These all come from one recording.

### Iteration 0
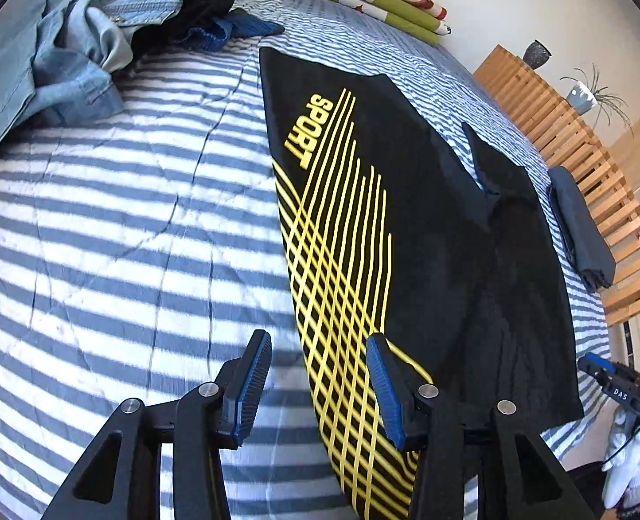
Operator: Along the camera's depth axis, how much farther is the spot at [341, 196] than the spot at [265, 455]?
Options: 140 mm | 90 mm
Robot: 90 mm

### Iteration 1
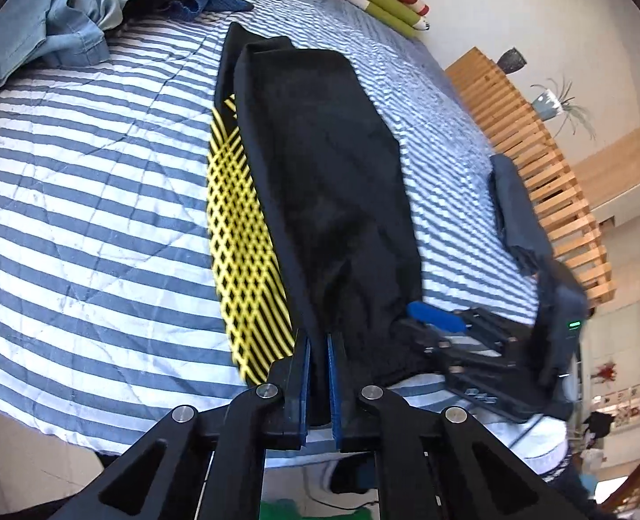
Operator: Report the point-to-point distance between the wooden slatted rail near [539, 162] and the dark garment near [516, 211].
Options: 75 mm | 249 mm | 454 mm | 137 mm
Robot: 454 mm
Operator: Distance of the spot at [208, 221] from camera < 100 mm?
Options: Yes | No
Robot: No
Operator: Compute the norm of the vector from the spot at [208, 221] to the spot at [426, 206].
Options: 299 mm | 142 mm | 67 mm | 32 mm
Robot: 299 mm
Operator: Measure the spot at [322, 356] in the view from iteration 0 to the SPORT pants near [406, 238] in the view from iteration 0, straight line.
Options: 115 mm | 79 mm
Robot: 115 mm
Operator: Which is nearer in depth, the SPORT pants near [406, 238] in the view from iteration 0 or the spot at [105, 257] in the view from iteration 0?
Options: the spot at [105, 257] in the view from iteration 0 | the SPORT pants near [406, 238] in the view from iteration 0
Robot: the spot at [105, 257] in the view from iteration 0

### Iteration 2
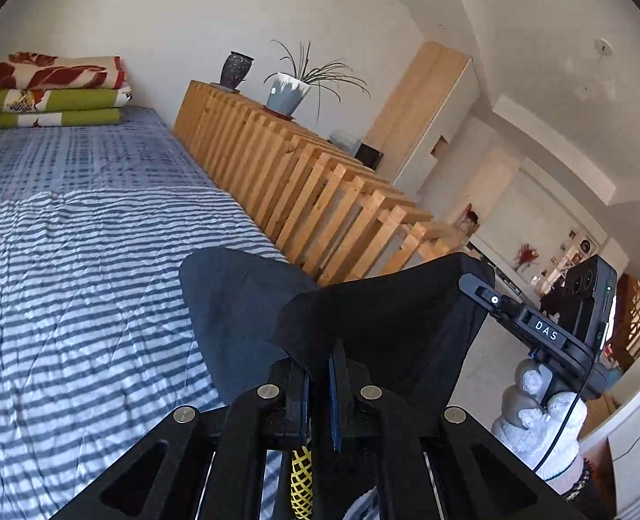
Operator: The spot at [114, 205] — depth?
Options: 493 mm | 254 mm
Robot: 493 mm
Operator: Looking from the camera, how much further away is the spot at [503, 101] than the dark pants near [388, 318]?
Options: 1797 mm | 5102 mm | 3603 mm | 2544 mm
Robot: 2544 mm
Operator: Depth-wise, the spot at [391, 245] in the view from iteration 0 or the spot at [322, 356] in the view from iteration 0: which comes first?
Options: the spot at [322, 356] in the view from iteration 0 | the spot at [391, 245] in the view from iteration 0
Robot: the spot at [322, 356] in the view from iteration 0
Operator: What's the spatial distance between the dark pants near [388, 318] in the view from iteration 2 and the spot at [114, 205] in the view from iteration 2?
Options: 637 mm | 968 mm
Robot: 637 mm
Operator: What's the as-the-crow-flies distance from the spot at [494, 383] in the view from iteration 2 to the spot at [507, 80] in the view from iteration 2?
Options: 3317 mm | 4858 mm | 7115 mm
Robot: 3317 mm
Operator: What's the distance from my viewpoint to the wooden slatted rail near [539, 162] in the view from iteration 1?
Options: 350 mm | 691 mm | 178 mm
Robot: 691 mm
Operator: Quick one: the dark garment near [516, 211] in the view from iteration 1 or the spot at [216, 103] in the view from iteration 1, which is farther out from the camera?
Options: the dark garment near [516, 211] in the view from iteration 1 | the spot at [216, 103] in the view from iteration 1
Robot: the dark garment near [516, 211] in the view from iteration 1
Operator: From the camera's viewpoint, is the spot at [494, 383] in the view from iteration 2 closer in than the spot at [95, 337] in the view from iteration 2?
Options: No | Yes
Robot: No
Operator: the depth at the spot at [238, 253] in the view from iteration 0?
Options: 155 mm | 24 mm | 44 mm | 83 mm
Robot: 155 mm
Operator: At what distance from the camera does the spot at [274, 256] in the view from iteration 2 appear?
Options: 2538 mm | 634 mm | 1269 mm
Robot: 634 mm
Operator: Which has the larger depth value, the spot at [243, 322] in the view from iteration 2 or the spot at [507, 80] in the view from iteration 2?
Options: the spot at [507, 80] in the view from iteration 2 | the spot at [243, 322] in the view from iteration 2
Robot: the spot at [507, 80] in the view from iteration 2
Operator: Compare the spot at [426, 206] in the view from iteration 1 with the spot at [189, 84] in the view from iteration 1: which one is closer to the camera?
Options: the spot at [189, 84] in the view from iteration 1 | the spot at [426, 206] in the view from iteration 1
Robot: the spot at [189, 84] in the view from iteration 1
